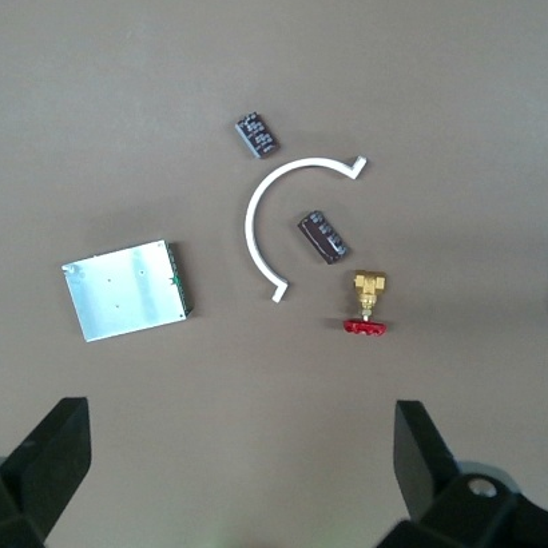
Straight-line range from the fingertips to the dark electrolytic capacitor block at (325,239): 0.449m.
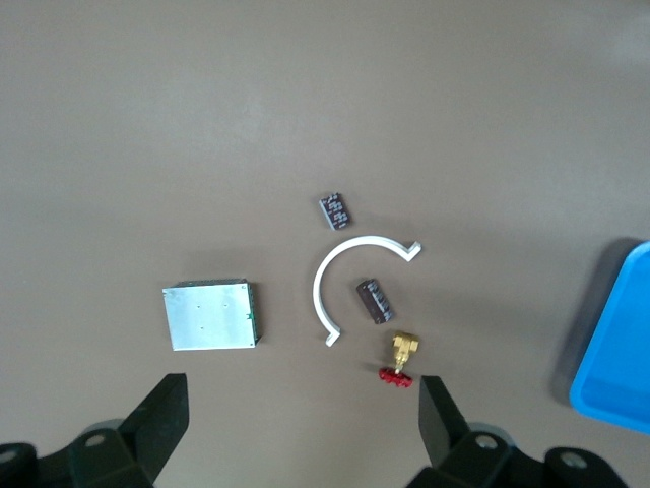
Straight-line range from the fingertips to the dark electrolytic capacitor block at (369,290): 0.404m.
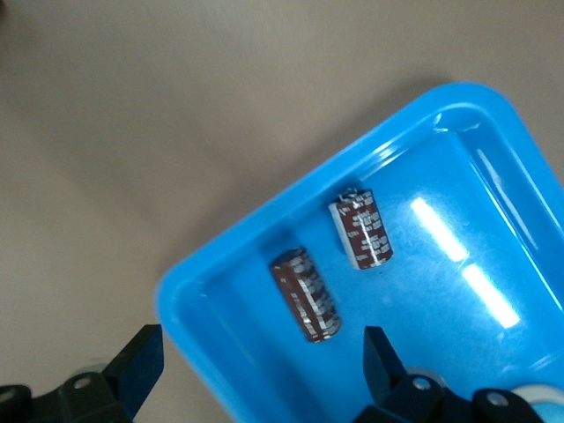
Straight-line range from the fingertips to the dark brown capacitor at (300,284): 0.063m.
